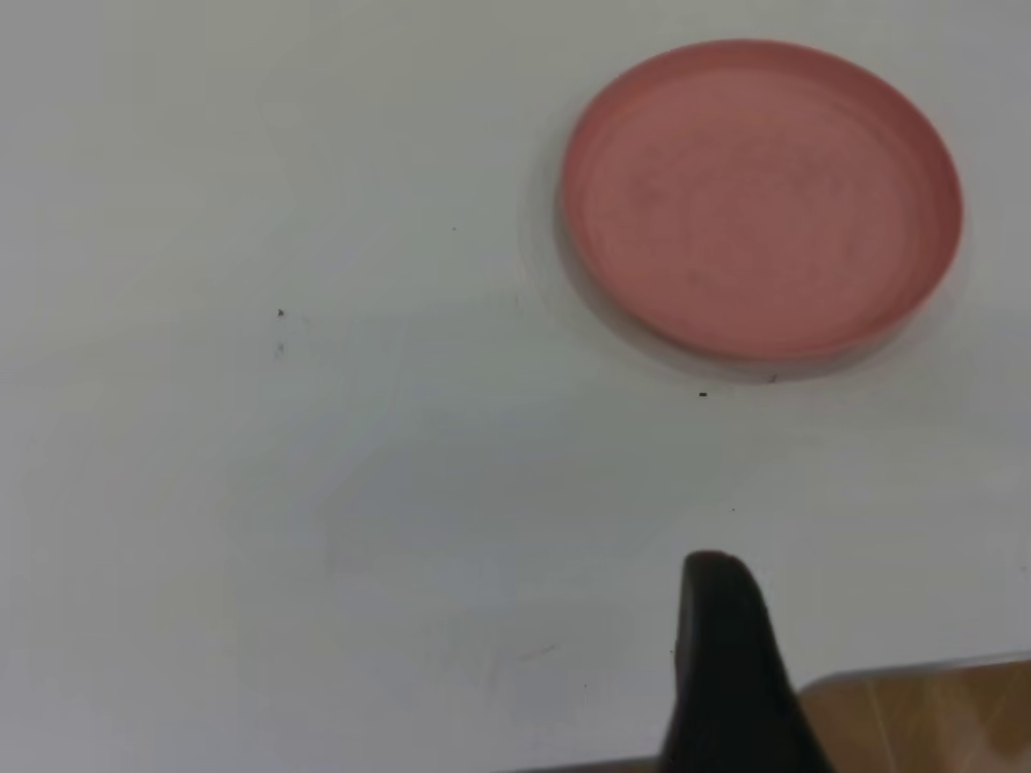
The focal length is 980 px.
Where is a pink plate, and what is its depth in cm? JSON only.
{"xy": [762, 197], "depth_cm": 52.4}
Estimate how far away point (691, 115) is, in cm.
54.4
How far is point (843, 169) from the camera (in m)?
0.53
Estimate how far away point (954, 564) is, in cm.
43.5
